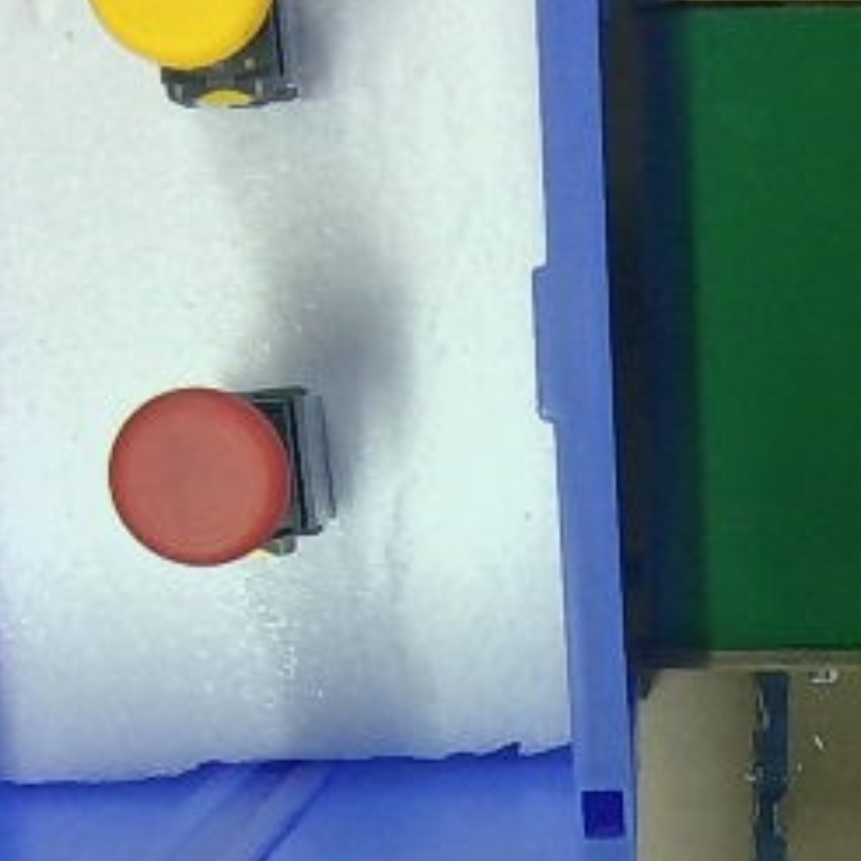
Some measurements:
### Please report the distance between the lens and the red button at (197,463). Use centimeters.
34.5 cm

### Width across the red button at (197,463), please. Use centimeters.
3.8 cm

